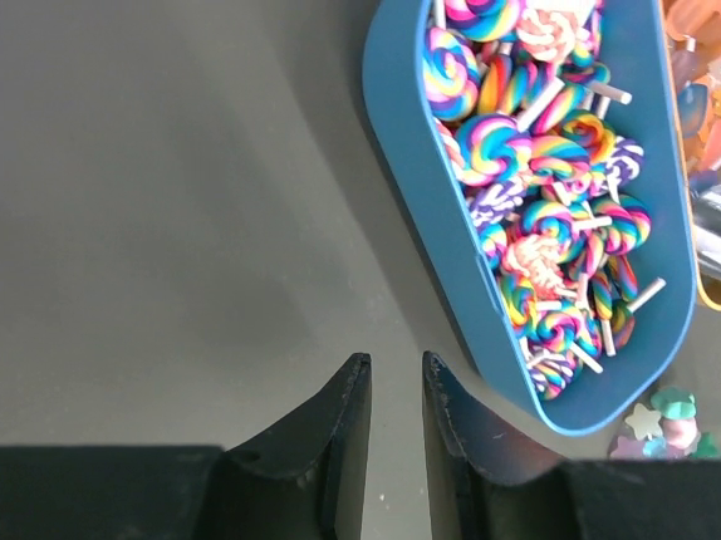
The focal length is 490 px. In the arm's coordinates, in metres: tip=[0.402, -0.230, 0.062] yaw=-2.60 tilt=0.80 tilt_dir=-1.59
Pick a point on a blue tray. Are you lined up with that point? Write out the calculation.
Blue tray: pixel (634, 53)
Where the gripper would land if lowered straight down: (340, 330)
Error right in the picture: about 0.104 m
Error up in the picture: about 0.102 m
Picture right, in the arm's axes = (cos(yaw), sin(yaw)) = (cos(-2.60), sin(-2.60)) = (-0.857, -0.516)
Picture up, in the arm's axes = (-sin(yaw), cos(yaw)) = (0.516, -0.857)
Move = error right * picture right + error up * picture up = 0.104 * (-0.857, -0.516) + 0.102 * (0.516, -0.857) = (-0.036, -0.141) m
Target = tip + move = (0.402, -0.230) + (-0.036, -0.141) = (0.366, -0.371) m
Length of the move = sqrt((-0.036)^2 + (-0.141)^2) = 0.146 m
Lined up (within 0.02 m)? 0.146 >= 0.02, so no
